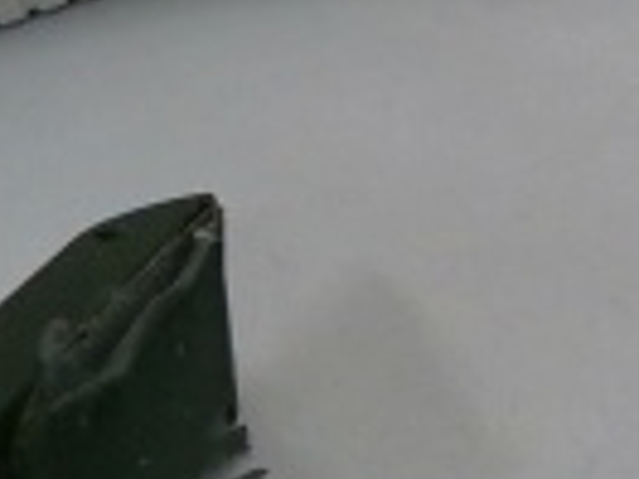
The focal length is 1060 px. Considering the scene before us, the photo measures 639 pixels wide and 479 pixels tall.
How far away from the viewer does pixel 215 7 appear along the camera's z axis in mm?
144

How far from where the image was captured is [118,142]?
13.2 centimetres

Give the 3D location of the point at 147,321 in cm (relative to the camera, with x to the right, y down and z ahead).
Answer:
(-1.1, 0.6, 7.7)

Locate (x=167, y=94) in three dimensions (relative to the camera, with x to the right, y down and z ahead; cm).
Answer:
(-1.8, -1.8, 13.6)

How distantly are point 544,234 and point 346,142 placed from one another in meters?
0.027

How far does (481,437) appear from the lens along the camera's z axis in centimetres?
10.2

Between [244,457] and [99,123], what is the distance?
0.163 feet

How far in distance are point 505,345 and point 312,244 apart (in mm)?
25

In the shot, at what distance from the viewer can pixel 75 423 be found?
6.9 cm

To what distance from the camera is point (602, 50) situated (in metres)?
0.128

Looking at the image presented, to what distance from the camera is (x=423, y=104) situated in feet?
0.418

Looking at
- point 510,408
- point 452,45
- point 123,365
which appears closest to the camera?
point 123,365

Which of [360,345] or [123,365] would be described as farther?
[360,345]

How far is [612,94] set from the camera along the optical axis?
0.123 m

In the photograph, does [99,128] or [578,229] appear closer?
[578,229]

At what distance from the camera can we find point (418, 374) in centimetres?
10.7

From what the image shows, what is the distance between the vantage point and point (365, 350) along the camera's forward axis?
4.31 inches

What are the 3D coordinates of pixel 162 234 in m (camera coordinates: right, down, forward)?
(-0.012, 0.000, 0.086)

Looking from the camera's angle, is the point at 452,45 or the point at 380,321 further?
the point at 452,45

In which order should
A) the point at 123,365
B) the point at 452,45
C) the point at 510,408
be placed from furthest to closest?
the point at 452,45 → the point at 510,408 → the point at 123,365

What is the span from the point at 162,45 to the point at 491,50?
0.042 metres

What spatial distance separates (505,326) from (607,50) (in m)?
0.042

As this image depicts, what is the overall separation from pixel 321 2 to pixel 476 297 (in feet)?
0.167
